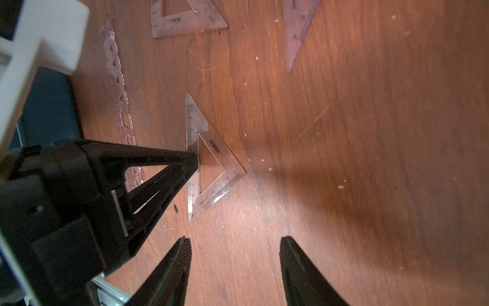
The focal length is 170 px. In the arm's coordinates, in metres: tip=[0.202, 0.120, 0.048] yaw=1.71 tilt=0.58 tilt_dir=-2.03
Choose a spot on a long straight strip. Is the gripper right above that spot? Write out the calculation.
Long straight strip: pixel (119, 92)
Where the gripper would land: (264, 215)
Gap right in the image: about -0.180 m
Gap up in the image: about 0.096 m
Image right, in the arm's axes = (cos(yaw), sin(yaw)) = (cos(1.71), sin(1.71)) = (-0.139, 0.990)
Image up, in the arm's axes = (-sin(yaw), cos(yaw)) = (-0.990, -0.139)
Move = gap right * image right + gap up * image up = -0.180 * (-0.139, 0.990) + 0.096 * (-0.990, -0.139) = (-0.070, -0.192) m
Target = tip + move = (0.202, 0.120) + (-0.070, -0.192) = (0.132, -0.072) m
Distance to move = sqrt((-0.070)^2 + (-0.192)^2) = 0.204 m
Lined up (within 0.02 m)? 0.204 >= 0.02, so no
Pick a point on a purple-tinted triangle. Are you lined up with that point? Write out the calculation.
Purple-tinted triangle: pixel (298, 26)
Where the gripper would land: (264, 215)
Gap right in the image: about 0.018 m
Gap up in the image: about 0.118 m
Image right, in the arm's axes = (cos(yaw), sin(yaw)) = (cos(1.71), sin(1.71)) = (-0.139, 0.990)
Image up, in the arm's axes = (-sin(yaw), cos(yaw)) = (-0.990, -0.139)
Move = gap right * image right + gap up * image up = 0.018 * (-0.139, 0.990) + 0.118 * (-0.990, -0.139) = (-0.119, 0.001) m
Target = tip + move = (0.202, 0.120) + (-0.119, 0.001) = (0.083, 0.121) m
Distance to move = sqrt((-0.119)^2 + 0.001^2) = 0.119 m
Lined up (within 0.02 m)? 0.119 >= 0.02, so no
